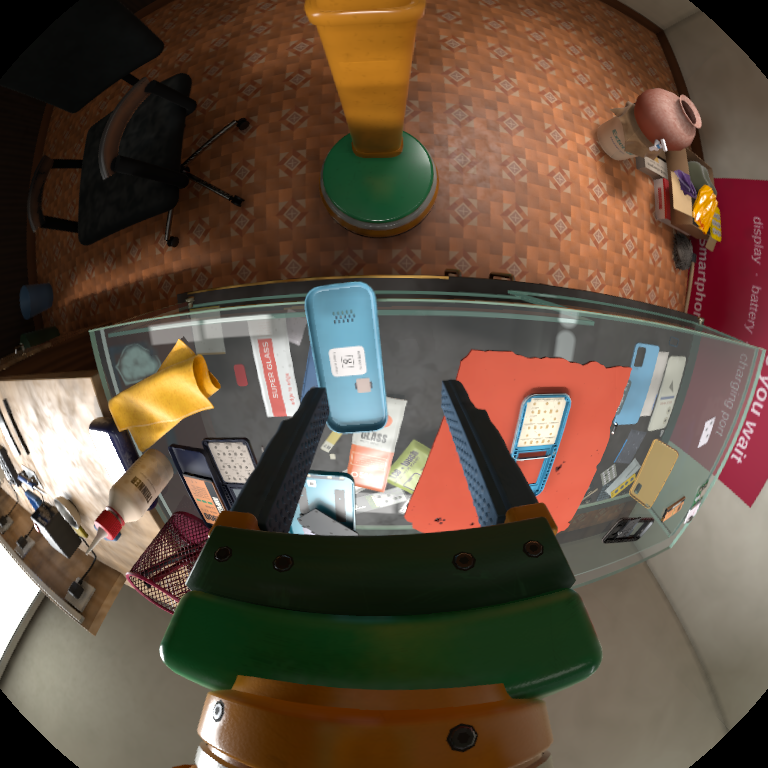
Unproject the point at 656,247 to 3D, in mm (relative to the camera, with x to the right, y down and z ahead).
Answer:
(1401, -702, 938)

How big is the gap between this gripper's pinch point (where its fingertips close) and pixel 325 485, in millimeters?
129

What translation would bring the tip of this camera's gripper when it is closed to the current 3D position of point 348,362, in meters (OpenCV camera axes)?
(-0.025, -0.022, 0.038)

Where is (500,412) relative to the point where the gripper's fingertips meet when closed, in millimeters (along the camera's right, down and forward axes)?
(92, 15, 52)

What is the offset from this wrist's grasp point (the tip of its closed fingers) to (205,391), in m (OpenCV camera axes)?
(-0.143, -0.001, 0.039)

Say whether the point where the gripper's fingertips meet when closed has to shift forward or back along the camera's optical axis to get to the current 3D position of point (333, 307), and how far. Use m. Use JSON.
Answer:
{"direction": "forward", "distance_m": 0.023}

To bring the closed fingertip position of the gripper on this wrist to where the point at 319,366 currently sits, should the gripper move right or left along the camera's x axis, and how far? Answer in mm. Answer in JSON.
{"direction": "left", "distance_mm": 46}

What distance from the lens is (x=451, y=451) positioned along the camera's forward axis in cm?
23.4

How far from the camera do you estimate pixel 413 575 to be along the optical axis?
48 millimetres

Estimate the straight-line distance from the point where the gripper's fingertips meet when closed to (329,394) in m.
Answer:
0.063

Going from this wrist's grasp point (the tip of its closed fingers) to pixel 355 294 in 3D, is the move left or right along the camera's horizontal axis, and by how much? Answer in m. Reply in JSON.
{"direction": "left", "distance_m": 0.019}

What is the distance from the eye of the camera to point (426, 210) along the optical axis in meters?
0.878

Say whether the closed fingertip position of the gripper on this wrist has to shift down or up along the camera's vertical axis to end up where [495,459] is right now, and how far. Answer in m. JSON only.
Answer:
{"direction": "down", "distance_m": 0.018}

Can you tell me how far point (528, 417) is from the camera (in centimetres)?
21.9

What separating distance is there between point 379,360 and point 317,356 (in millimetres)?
44

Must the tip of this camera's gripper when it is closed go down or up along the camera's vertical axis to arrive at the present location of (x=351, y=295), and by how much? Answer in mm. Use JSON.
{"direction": "up", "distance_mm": 66}

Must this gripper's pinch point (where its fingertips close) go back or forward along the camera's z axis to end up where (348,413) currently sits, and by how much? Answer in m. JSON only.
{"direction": "forward", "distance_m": 0.054}

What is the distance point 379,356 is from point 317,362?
4.4cm

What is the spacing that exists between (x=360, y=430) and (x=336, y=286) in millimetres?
107

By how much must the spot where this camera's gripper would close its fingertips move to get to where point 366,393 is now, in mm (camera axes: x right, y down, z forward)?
(-13, 0, 47)
